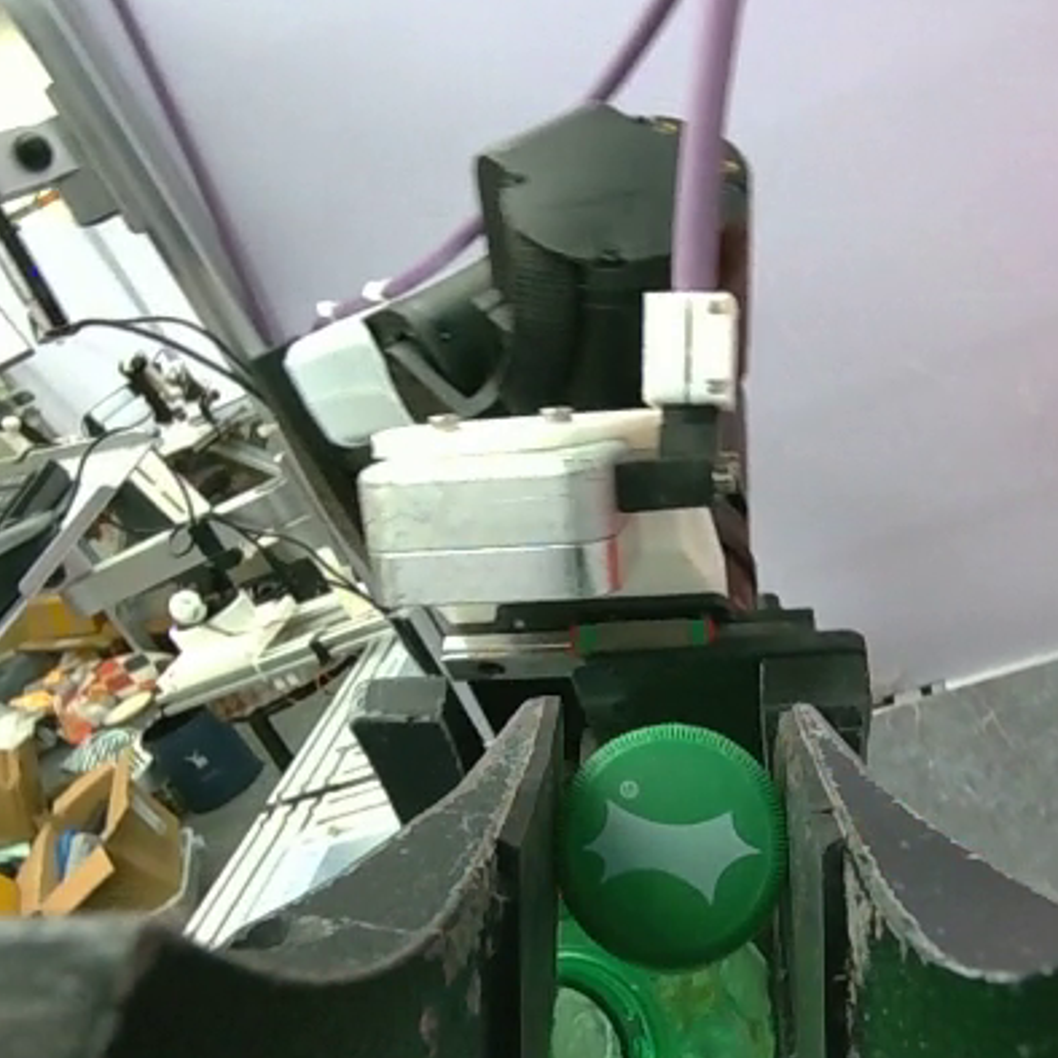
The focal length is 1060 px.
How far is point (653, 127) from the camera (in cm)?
24.6
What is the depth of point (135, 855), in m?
2.45
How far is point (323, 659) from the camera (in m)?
1.36
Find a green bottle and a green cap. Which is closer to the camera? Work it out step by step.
Green bottle: pixel (659, 1056), depth ≈ 15.8 cm
Green cap: pixel (672, 855), depth ≈ 12.8 cm
Depths: 12.8 < 15.8
Closer: green cap
